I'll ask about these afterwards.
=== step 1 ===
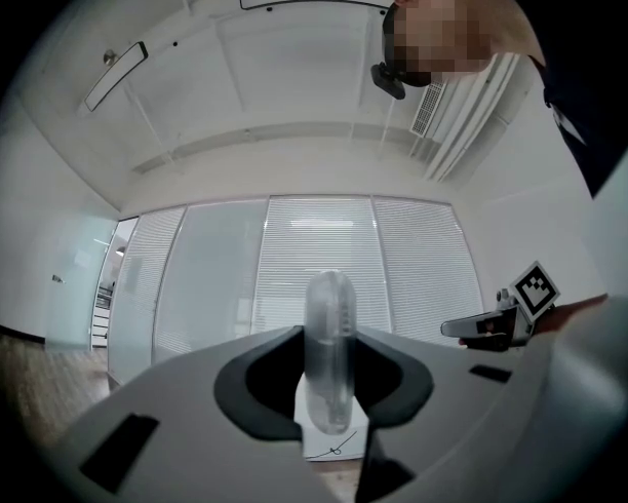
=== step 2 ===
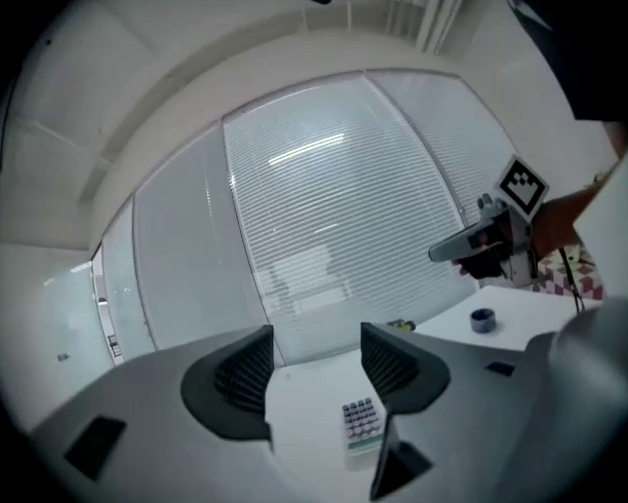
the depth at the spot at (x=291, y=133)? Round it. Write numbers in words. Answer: seventy-one centimetres
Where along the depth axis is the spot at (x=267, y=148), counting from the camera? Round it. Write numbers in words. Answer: seventy-two centimetres
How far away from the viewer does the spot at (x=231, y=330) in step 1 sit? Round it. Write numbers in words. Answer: one hundred five centimetres
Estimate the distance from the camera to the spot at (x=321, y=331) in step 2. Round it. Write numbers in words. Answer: sixty-four centimetres
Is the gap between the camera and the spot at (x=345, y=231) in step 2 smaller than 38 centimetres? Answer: no
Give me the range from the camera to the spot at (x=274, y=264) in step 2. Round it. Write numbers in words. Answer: sixty-eight centimetres
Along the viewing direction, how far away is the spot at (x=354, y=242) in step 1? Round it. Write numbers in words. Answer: one hundred thirty centimetres
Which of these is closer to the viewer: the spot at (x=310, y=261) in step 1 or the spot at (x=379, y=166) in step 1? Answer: the spot at (x=310, y=261) in step 1
